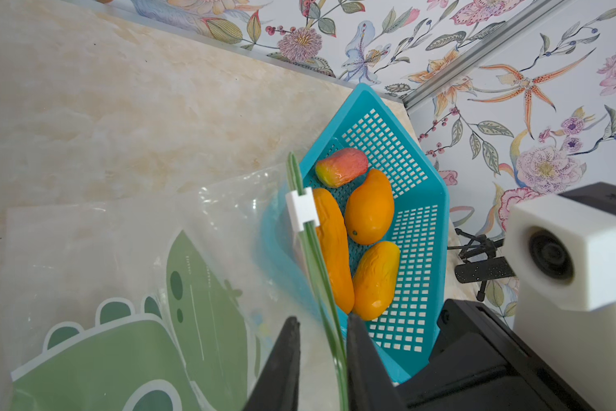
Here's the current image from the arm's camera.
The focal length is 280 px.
The real-world width of the mango @ x=346, y=165 is close to 2.0 inches.
The mango @ x=346, y=165 lies at roughly 17.7 inches from the camera.
